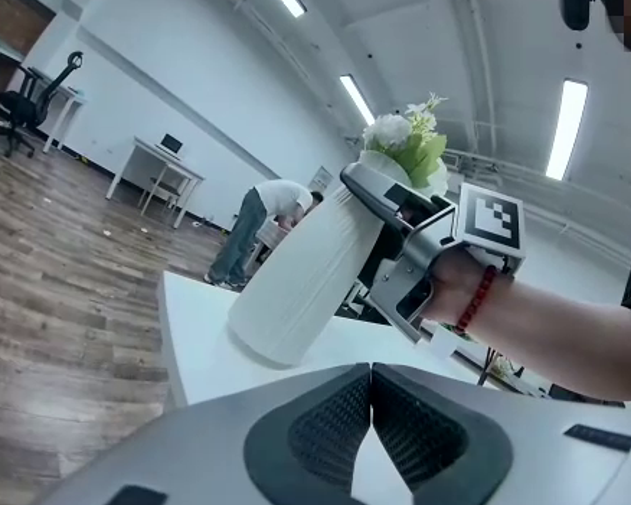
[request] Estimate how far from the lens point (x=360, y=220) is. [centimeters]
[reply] 22
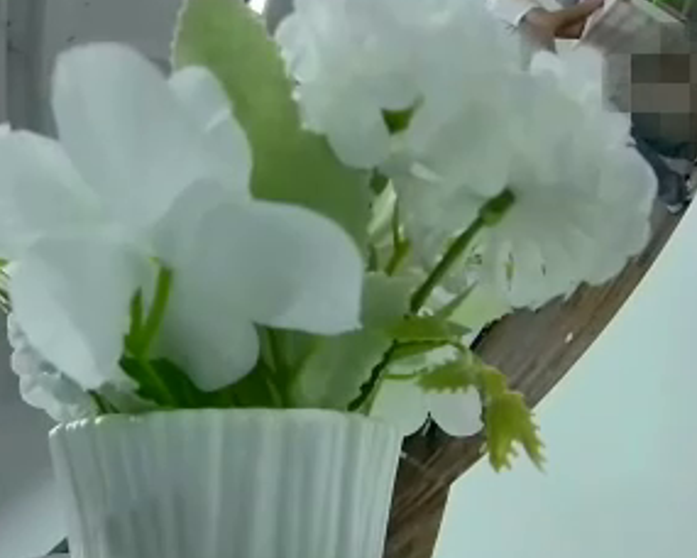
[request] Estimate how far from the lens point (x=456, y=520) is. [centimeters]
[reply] 54
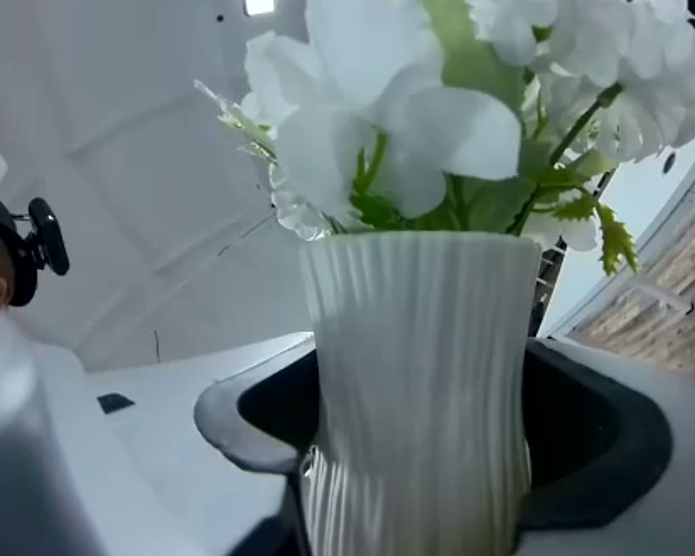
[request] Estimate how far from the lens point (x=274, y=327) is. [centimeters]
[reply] 416
